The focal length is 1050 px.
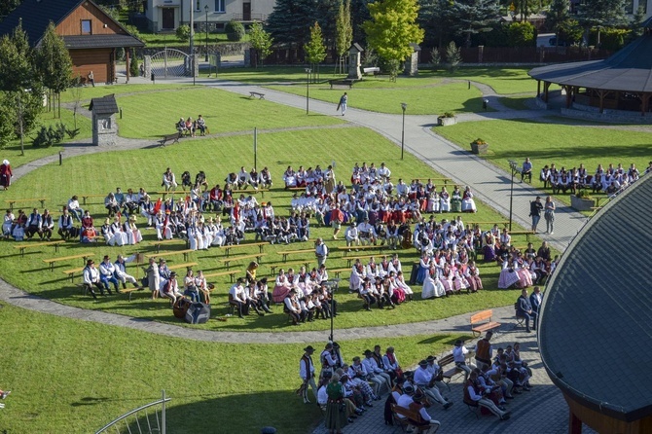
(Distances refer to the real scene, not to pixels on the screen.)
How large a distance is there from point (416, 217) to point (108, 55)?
3931 centimetres

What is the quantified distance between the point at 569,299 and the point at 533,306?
8.30m

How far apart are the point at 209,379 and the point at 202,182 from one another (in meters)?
20.5

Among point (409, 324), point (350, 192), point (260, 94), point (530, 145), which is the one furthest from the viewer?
point (260, 94)

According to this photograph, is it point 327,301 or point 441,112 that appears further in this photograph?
point 441,112

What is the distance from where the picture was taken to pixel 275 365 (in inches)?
1134

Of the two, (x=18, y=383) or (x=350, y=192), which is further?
(x=350, y=192)

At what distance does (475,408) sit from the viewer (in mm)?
25812

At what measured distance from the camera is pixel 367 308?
3353cm

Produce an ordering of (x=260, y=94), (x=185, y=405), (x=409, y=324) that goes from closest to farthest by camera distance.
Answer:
(x=185, y=405), (x=409, y=324), (x=260, y=94)

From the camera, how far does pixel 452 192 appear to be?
48344 millimetres

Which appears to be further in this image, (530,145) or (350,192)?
(530,145)

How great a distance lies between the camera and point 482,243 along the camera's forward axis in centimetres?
4009

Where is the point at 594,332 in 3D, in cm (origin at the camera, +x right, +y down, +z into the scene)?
(559, 241, 2197)

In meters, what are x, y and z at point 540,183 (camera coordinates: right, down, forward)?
(10.37, -1.62, 50.91)

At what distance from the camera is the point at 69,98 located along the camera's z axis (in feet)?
225

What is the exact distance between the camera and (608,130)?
6228 cm

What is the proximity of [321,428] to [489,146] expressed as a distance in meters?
35.5

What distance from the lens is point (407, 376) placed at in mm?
25844

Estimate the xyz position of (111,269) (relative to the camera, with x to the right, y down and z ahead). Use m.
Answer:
(-6.98, 1.69, 34.25)

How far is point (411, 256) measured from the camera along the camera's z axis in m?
39.8

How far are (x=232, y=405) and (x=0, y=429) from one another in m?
5.54

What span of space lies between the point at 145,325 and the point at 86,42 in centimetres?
4699
